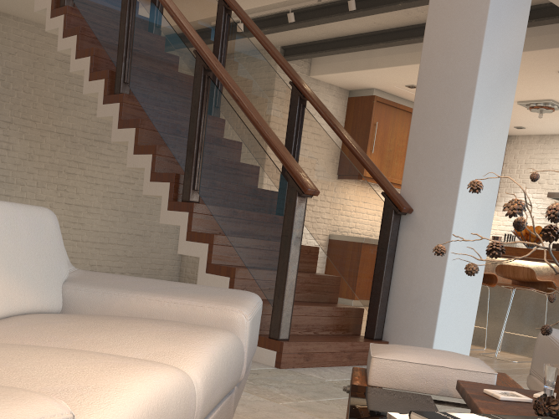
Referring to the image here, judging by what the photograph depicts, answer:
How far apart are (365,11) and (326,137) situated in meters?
2.29

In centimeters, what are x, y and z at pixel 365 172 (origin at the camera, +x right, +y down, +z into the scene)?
(112, -46, 997)

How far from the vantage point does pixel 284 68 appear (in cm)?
580

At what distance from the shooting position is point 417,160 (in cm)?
494

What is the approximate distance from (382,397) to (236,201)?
276 cm

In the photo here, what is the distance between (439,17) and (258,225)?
174 centimetres

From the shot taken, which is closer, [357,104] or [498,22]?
[498,22]

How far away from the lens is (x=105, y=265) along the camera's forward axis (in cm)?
960

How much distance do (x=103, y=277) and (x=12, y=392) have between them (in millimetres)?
1968

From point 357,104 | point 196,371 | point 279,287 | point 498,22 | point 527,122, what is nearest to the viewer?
point 196,371

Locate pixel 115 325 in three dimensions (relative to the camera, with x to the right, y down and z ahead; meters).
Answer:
(-0.48, 0.33, 2.09)

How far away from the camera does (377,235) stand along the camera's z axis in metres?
5.02

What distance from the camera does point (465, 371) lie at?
7.57 feet

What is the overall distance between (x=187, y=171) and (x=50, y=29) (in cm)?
245

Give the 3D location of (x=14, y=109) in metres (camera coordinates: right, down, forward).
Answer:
(-3.06, -1.13, 8.74)

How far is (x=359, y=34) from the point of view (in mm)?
8569

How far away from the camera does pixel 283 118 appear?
5.82 meters

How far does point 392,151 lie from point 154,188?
18.5ft

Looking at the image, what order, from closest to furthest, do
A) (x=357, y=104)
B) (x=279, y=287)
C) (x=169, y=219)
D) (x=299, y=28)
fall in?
1. (x=279, y=287)
2. (x=169, y=219)
3. (x=299, y=28)
4. (x=357, y=104)

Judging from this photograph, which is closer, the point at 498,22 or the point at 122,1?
the point at 498,22

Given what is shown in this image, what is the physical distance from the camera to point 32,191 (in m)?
8.89

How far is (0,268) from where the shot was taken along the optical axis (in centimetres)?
219

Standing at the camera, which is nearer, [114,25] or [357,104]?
[114,25]
